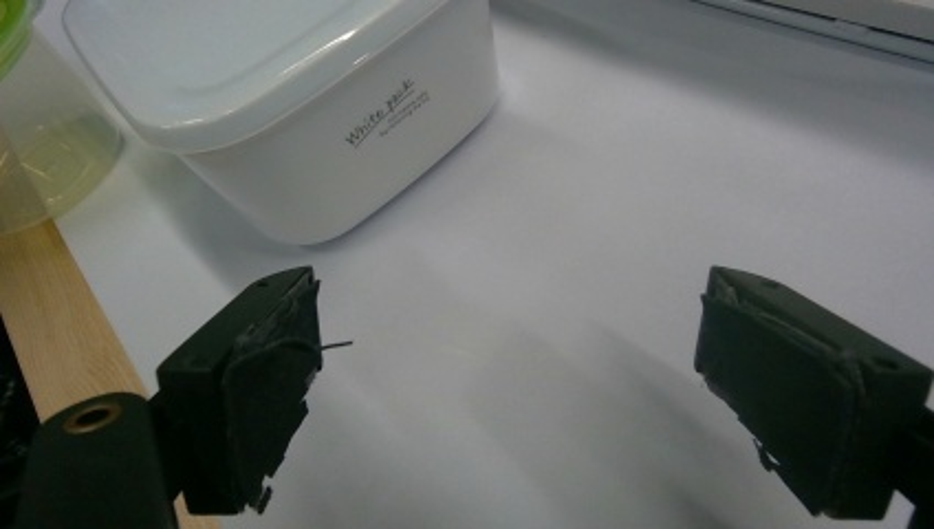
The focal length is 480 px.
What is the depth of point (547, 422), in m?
0.12
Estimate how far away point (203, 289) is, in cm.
17.1
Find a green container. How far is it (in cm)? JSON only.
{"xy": [42, 142], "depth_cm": 24.2}
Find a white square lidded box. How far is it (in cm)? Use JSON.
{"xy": [287, 100], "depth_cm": 11.1}
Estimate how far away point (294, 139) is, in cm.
12.2
